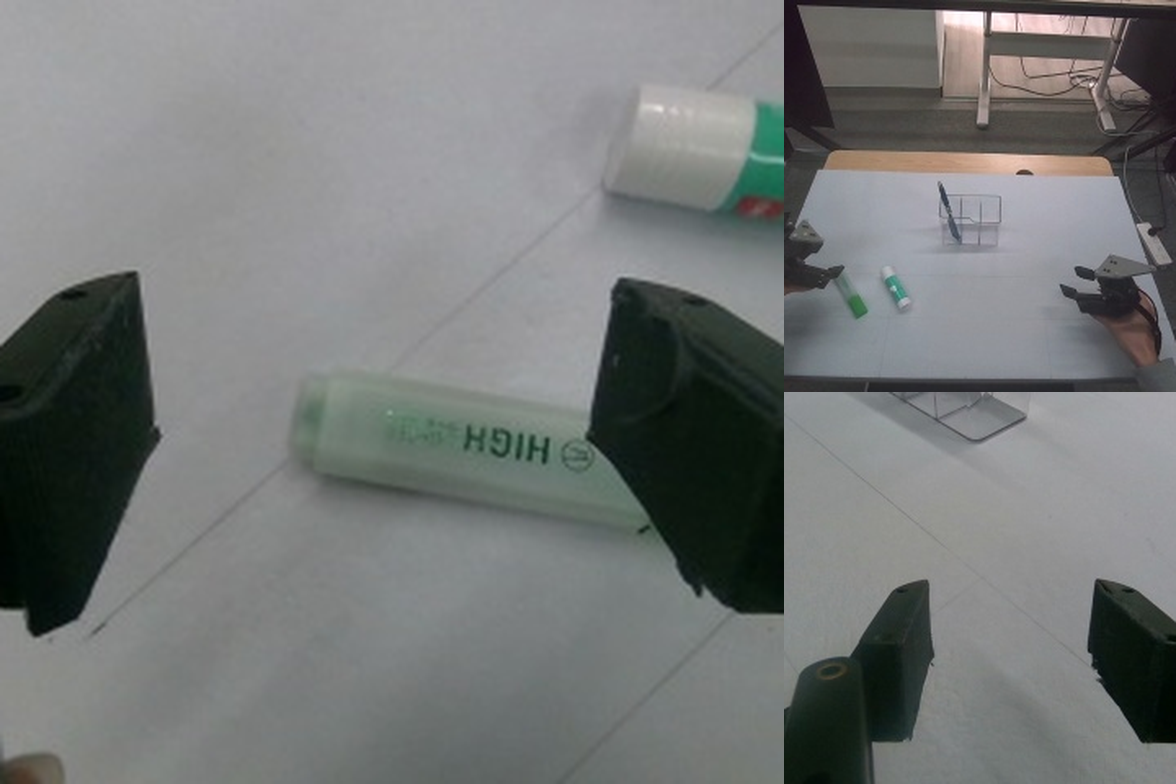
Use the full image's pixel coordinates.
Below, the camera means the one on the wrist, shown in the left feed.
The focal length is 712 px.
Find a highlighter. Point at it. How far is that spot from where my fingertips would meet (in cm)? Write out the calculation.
Where the fingertips would meet: at (357, 361), depth: about 10.8 cm
Highlighter: at (452, 449), depth: about 15.8 cm
Forward = object depth - fingertip depth = 15.8 - 10.8 = 5.0 cm
Right of the fingertips: about 2.3 cm
Down from the fingertips: about 1.7 cm
Distance = sqrt(forward^2 + right^2 + down^2) = sqrt(5.0^2 + 2.3^2 + 1.7^2) = 5.8 cm
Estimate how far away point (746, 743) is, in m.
0.151
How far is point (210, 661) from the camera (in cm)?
16.8
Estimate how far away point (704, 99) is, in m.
0.158
